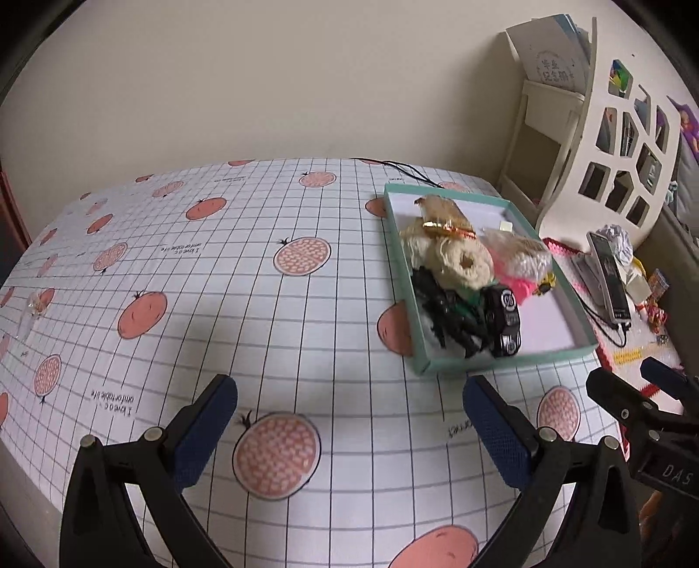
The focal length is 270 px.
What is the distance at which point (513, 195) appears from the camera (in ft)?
1.708

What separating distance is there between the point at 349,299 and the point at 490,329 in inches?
5.55

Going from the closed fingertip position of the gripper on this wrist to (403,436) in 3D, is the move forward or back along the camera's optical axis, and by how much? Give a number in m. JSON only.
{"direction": "forward", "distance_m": 0.050}

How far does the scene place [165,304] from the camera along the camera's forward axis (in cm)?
24.8

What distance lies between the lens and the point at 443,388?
20.8cm

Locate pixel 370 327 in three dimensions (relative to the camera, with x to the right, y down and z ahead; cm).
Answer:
(2.1, 2.5, 24.6)

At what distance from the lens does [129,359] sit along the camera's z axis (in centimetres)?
19.9

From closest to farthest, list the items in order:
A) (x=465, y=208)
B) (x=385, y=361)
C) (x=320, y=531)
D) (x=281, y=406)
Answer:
(x=320, y=531) → (x=281, y=406) → (x=385, y=361) → (x=465, y=208)

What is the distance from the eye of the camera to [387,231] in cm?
34.7

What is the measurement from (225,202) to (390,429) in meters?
0.403

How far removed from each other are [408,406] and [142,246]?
0.411 metres

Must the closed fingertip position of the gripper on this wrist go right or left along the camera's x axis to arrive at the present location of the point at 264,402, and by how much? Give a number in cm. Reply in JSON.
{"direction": "left", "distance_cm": 6.5}

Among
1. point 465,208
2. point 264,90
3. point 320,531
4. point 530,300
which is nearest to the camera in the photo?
point 320,531

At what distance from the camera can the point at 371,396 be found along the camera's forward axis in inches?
7.95

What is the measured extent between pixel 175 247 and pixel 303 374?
0.262m

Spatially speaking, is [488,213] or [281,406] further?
[488,213]

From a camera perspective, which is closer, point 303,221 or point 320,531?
point 320,531

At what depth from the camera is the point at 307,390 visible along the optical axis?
0.202 meters

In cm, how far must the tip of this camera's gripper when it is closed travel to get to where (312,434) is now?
8.4

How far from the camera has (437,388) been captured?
0.680 ft

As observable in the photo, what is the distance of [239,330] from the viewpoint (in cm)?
23.5

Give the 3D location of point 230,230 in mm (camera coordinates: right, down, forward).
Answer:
(-161, -96, 336)

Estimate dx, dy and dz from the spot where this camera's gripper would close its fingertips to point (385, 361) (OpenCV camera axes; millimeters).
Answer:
(32, 17, 93)

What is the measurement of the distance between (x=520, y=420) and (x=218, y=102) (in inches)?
28.92

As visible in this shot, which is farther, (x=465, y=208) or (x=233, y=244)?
(x=465, y=208)

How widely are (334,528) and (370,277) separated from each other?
0.785 ft

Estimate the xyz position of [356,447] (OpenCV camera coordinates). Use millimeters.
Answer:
(6, 106, 175)
